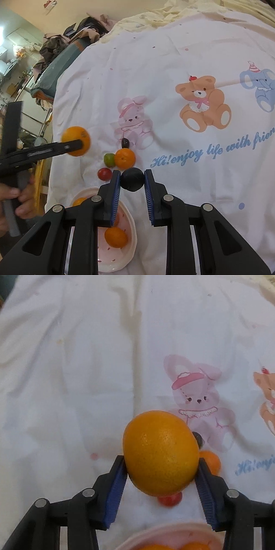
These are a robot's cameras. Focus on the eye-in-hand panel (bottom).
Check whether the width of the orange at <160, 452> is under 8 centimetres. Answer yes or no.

yes

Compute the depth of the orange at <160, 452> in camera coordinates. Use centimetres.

9.5 centimetres

